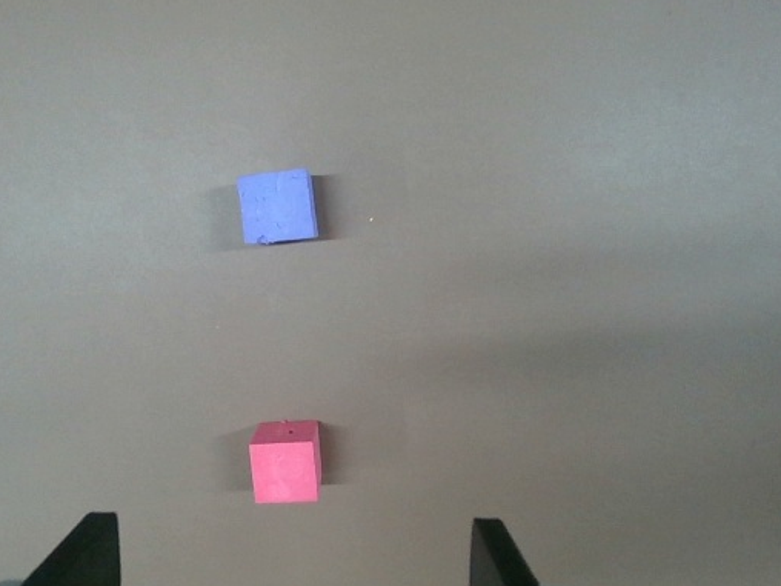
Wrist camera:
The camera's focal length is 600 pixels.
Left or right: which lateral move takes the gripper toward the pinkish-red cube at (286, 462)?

left

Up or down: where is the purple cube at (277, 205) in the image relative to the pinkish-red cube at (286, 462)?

up

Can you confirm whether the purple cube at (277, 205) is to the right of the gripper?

Nope.

